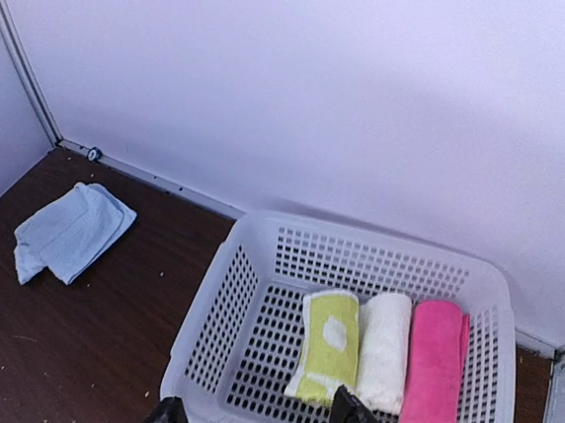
Relative to the yellow-green patterned towel at (329, 360), where is the pink roll at (441, 329) along the camera's left/right, up/down and forward/back axes?
right by 13.4 centimeters, up by 2.3 centimeters, forward by 0.3 centimeters
What horizontal direction, left or right, takes the pink roll to the white basket at (236, 347) in this picture?
left
Moving the gripper 15 centimeters ahead, are its fingertips left short of the white basket at (236, 347)?
yes
